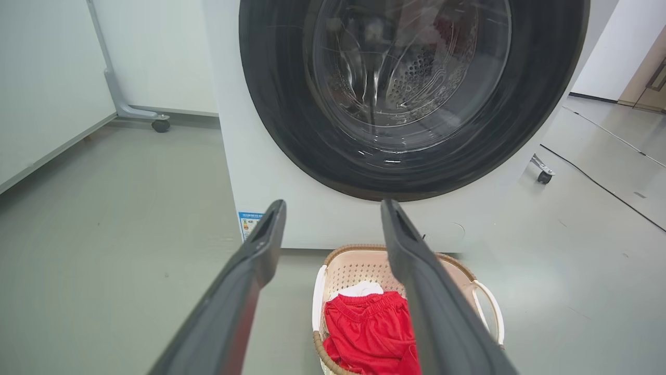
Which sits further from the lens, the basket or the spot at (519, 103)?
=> the basket
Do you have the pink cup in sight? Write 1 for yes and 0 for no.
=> 0
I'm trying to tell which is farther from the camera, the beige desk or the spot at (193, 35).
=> not in this picture
